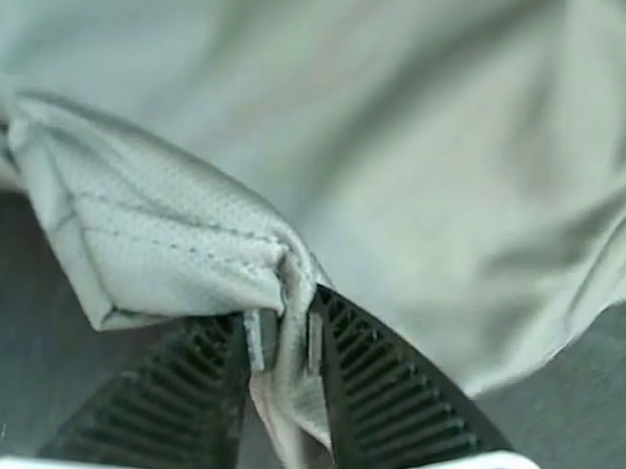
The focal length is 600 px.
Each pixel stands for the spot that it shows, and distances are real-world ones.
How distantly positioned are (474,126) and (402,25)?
0.030m

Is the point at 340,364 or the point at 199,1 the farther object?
the point at 199,1

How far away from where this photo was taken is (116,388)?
97mm

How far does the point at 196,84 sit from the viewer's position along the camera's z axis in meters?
0.141

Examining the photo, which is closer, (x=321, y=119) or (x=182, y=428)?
(x=182, y=428)

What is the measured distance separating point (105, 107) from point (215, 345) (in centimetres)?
6.6

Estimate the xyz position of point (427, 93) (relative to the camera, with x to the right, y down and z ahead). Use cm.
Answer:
(2.8, -3.4, 14.4)

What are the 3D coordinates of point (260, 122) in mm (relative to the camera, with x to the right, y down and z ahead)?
(-13, -27, 145)

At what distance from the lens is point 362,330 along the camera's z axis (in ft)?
0.374

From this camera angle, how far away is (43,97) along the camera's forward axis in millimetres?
139

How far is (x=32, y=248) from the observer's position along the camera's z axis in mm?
163

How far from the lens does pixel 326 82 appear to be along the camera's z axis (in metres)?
0.144

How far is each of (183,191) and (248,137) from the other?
0.074 ft

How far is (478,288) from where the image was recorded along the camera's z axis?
161 millimetres

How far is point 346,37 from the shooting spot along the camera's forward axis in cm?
14.1

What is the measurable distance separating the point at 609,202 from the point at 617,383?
82mm
